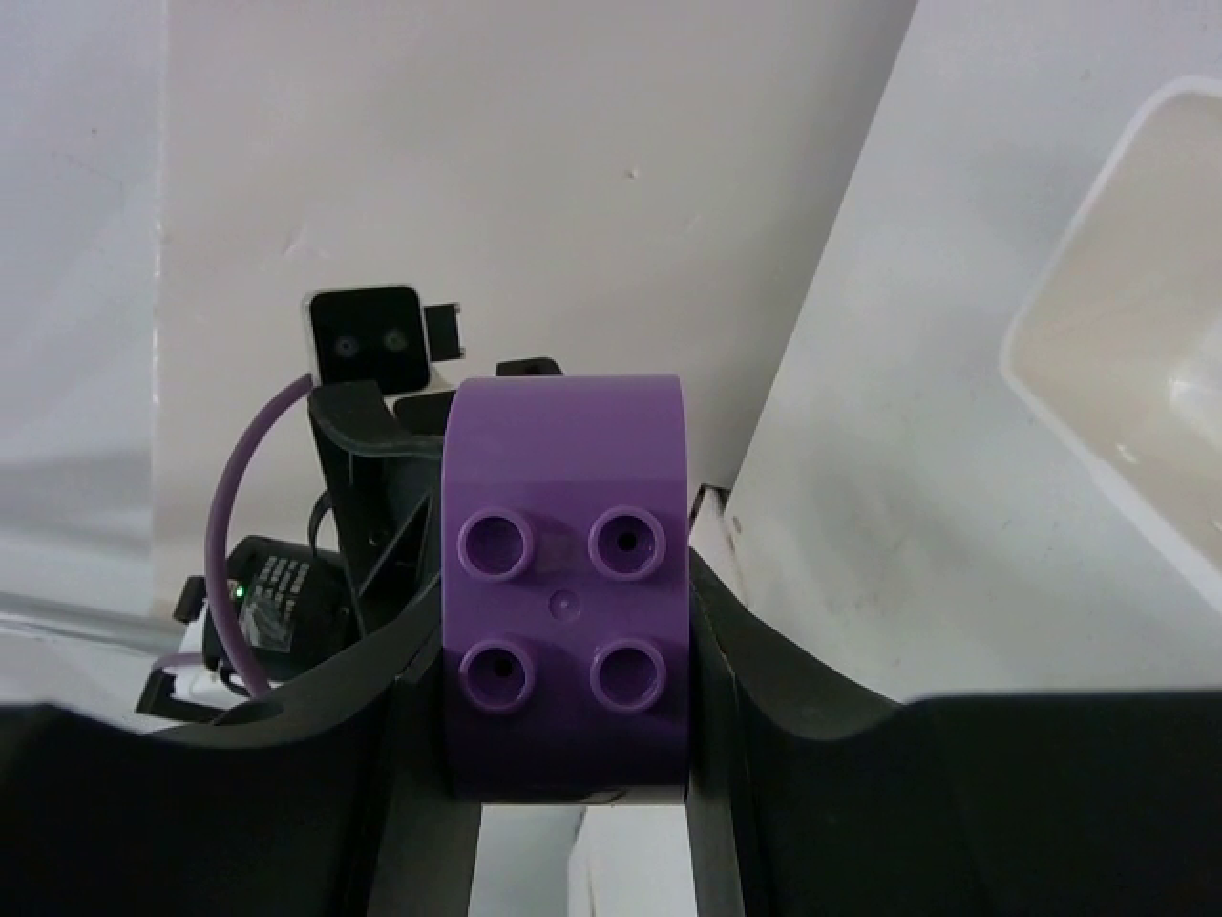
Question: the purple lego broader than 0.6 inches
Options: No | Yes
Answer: Yes

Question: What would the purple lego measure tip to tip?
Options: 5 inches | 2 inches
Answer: 2 inches

